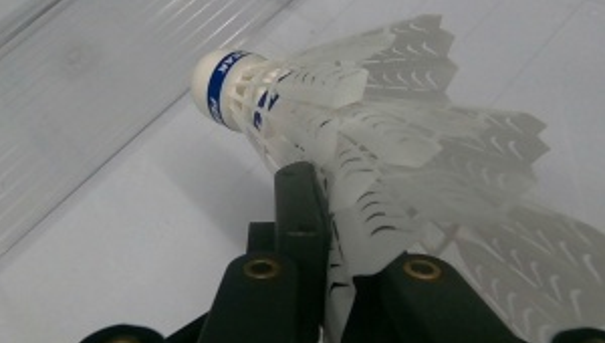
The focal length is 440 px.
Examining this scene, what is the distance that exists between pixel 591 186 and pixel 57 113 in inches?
9.78

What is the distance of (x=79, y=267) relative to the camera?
183 mm

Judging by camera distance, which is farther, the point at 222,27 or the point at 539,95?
the point at 222,27

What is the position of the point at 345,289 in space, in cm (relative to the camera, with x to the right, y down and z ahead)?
(0.8, 2.2, 7.9)

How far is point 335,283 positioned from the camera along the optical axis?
0.081m

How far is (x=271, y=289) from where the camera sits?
67 millimetres

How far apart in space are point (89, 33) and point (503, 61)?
22.4cm

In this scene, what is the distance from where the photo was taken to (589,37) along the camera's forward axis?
7.86 inches

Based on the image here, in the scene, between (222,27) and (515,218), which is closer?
(515,218)

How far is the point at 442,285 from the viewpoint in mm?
70

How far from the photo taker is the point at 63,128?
22.3 cm

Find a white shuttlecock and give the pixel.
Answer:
(339, 138)

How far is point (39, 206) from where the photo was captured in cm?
20.1

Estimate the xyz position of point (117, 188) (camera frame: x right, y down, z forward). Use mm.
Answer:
(-86, 8, 200)

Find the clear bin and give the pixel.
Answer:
(7,120)

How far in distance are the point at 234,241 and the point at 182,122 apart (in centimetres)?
7.0

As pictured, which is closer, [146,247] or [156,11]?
[146,247]

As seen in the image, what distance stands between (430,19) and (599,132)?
0.084 metres

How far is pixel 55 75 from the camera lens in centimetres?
24.3
